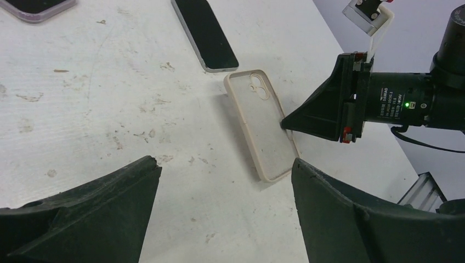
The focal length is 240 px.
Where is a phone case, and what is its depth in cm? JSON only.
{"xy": [249, 87], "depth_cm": 32.8}
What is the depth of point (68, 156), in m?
0.217
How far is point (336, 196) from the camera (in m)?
0.084
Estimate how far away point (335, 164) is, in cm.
43.9
